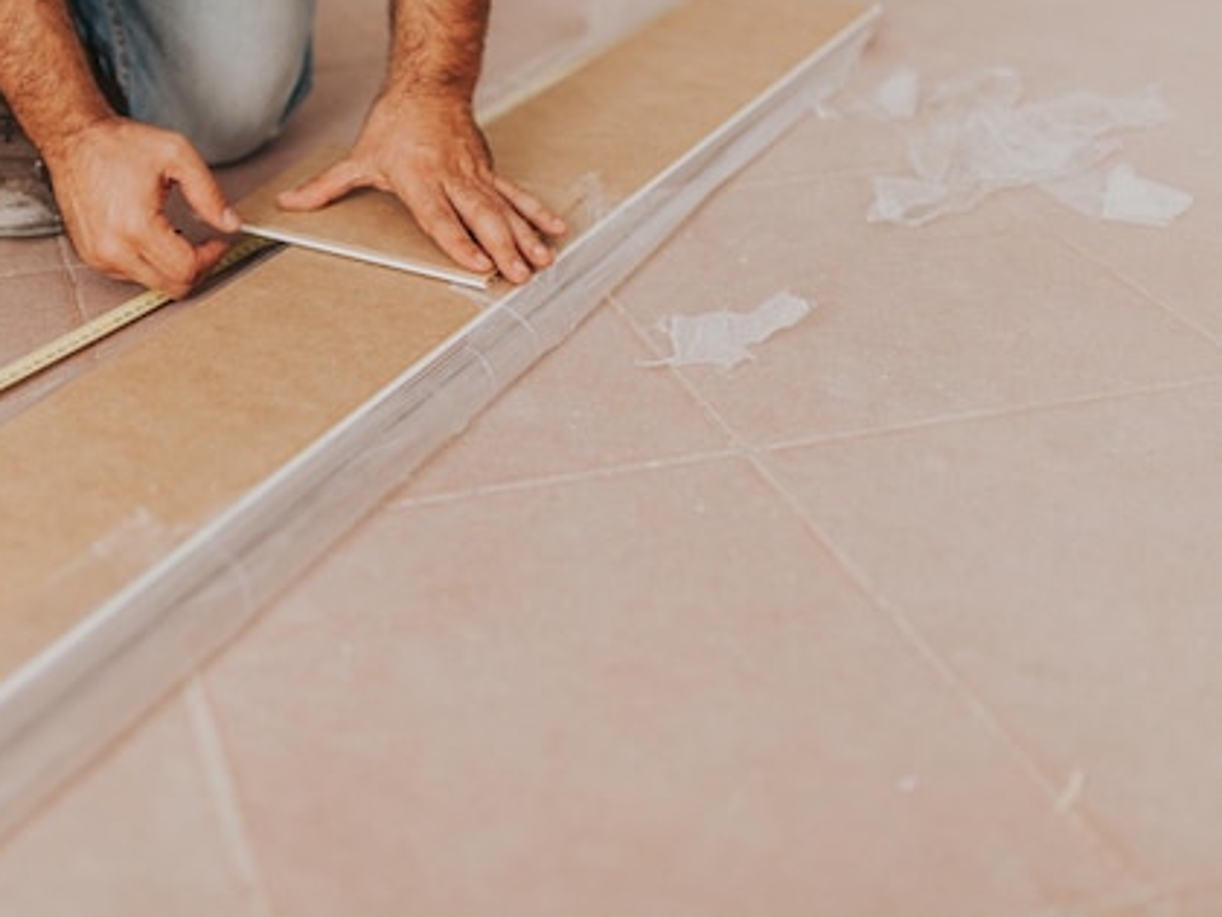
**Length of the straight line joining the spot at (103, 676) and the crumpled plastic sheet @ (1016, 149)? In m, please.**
0.99 m.

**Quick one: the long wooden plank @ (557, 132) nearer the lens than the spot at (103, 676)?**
Nope.

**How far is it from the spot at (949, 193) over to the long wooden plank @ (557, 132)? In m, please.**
0.33 m.

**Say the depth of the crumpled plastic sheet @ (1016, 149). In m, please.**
2.06 m.

